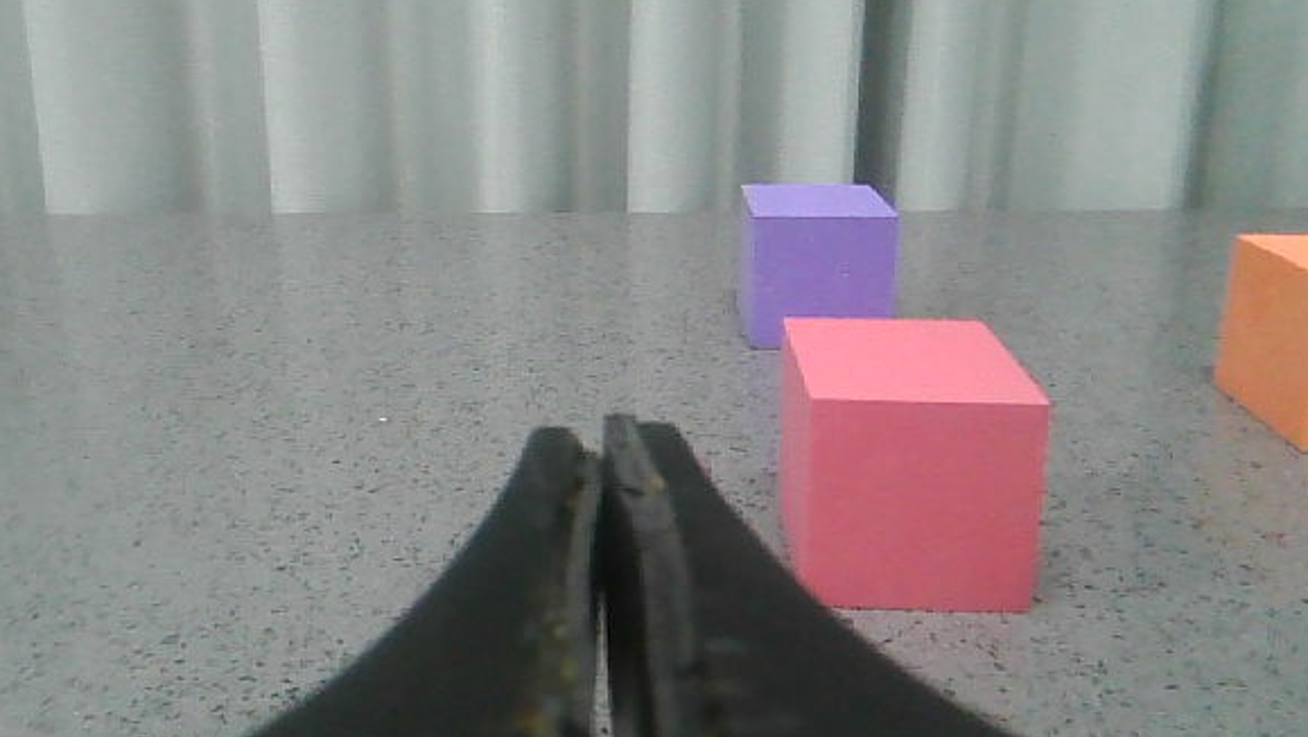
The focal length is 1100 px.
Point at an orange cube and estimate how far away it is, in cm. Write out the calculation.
Pixel: (1266, 369)
Edges: (1267, 236), (1267, 421)
Size in pixels = 421 - 236 = 185 px
Real size ≈ 6.7 cm
Distance = focal length × real size / size in pixels = 1100 × 6.7 / 185 = 39.8 cm
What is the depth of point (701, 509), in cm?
9.8
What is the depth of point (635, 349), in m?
0.480
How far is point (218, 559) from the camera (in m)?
0.322
